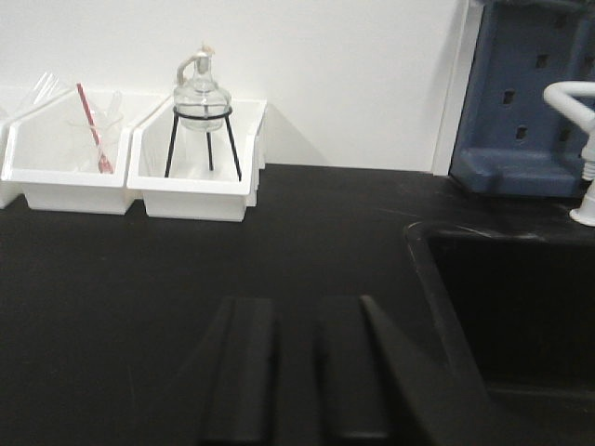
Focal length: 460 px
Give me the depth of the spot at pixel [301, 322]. 46.4 centimetres.
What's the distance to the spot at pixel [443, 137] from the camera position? 79.6 centimetres.
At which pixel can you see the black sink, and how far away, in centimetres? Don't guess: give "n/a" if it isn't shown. [521, 307], 68.1 centimetres
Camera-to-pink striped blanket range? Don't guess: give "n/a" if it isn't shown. n/a
